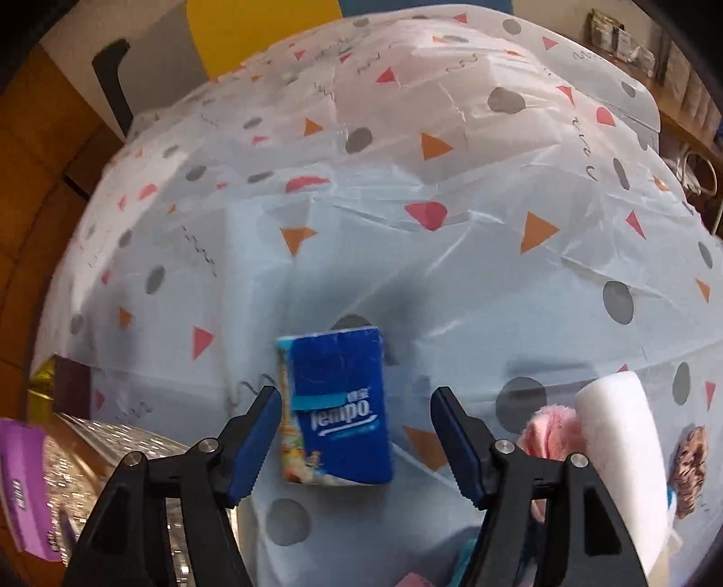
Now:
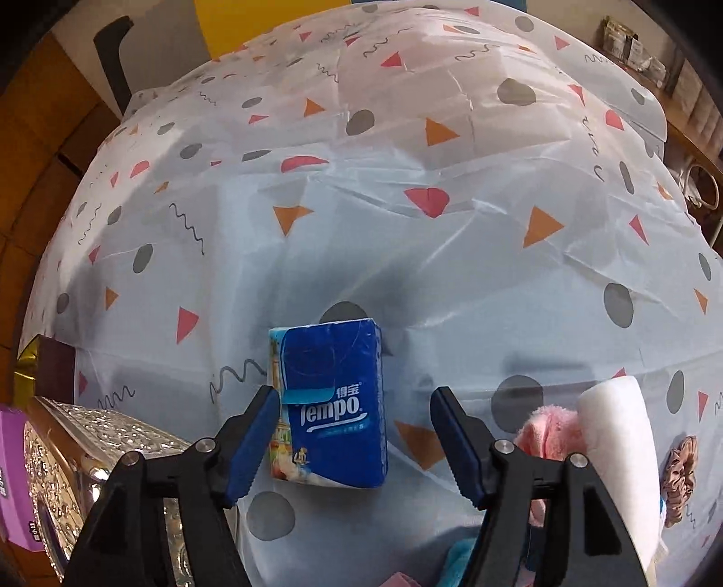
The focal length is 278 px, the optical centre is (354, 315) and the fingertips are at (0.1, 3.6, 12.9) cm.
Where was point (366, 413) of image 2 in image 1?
[375, 414]
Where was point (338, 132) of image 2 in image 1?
[337, 150]
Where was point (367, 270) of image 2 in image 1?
[371, 285]
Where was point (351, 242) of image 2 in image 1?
[355, 259]
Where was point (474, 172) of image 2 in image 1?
[469, 183]
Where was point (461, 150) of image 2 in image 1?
[456, 163]
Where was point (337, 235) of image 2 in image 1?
[341, 253]
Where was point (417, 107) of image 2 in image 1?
[412, 122]
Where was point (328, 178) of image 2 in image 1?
[331, 198]
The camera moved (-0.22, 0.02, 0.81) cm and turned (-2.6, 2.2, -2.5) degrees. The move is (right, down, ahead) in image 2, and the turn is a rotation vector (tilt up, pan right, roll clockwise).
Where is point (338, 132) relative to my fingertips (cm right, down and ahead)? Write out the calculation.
Match in image 1: (337, 150)
Lens distortion: too large to triangulate
Depth by eye ≈ 19.7 cm
Right of the camera ≈ -1.4 cm
Down from the camera ≈ -15.4 cm
From the fingertips = (right, down, depth) − fingertips = (-1.4, -15.4, 19.7) − (0.1, 3.6, 12.9) = (-1.5, -19.0, 6.8) cm
Between the fingers? no
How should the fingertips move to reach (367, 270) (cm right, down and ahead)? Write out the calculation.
Match in image 1: (371, 285)
Lens distortion: small
Without the rotation = (371, 285) rotated by (2.6, -2.2, 2.5) degrees = (362, 273)
Disparity in x = 362 − 367 = -5 px, too small to triangulate
Depth by eye ≈ 13.9 cm
Right of the camera = (x − centre x) × depth ÷ focal length = (367 − 354) × 13.9 ÷ 278 = 0.7 cm
Down from the camera = (y − centre y) × depth ÷ focal length = (270 − 315) × 13.9 ÷ 278 = -2.2 cm
From the fingertips = (right, down, depth) − fingertips = (0.7, -2.2, 13.9) − (0.1, 3.6, 12.9) = (0.6, -5.8, 1.0) cm
Between the fingers? no
